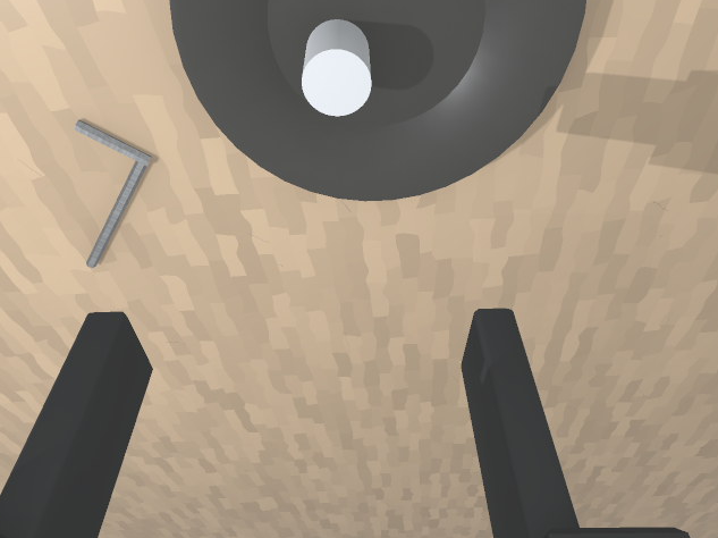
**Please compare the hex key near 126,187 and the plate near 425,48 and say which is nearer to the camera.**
plate

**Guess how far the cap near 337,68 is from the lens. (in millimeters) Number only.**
168

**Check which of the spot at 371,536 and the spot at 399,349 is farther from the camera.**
spot at 371,536

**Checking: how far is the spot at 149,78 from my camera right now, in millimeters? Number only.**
202

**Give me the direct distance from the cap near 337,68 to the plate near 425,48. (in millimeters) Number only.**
43

